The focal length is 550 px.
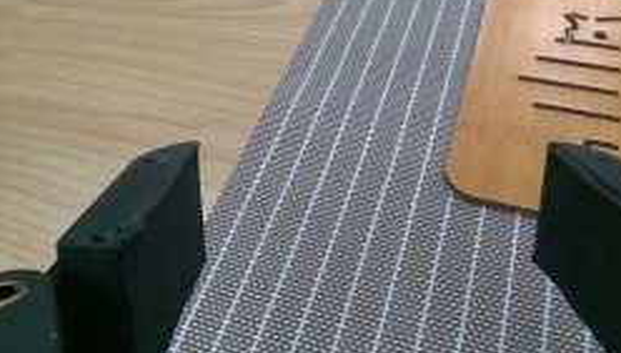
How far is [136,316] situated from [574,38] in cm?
24.4

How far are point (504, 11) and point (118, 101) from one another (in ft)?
0.641

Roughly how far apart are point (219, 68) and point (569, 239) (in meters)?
0.210

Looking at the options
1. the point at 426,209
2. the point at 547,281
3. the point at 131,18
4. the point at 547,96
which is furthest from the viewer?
the point at 131,18

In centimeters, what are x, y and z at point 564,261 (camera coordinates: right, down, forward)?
(4.3, 1.4, 9.1)

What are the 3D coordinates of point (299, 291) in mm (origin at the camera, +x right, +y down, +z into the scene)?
(-4, 40, 194)

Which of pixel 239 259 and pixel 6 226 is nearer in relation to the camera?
pixel 239 259

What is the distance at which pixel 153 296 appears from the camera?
76 mm

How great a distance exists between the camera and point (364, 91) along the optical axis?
24.7 cm

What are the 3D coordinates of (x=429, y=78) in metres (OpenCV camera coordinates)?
(0.055, -0.045, 0.248)

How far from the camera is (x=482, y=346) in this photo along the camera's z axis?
175mm

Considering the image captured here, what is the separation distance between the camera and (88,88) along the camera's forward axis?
271 mm

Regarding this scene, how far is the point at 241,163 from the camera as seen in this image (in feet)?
0.756

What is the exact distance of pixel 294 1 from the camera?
0.969 feet

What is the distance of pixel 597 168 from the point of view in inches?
3.37

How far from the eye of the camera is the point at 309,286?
19.4 centimetres

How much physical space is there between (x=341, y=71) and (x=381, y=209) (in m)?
0.080

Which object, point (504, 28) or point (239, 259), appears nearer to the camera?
point (239, 259)

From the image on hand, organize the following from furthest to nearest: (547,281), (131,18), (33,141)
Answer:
(131,18) > (33,141) > (547,281)

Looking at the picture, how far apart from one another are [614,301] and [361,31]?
21.7 cm

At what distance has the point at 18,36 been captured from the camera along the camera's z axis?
0.996 ft

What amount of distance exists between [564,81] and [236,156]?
0.146 metres
